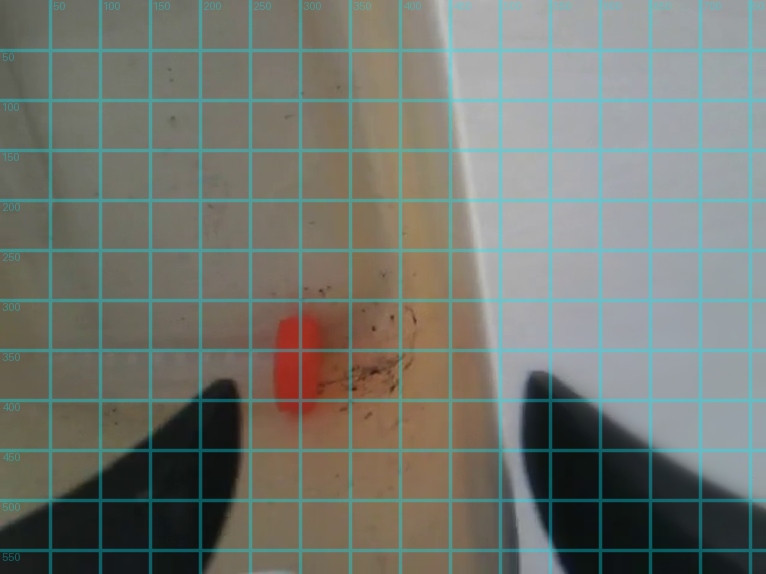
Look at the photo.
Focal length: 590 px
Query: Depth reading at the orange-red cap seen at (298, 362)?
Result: 22 centimetres
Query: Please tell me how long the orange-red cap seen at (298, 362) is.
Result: 4 centimetres
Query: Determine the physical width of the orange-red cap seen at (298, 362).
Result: 2 centimetres
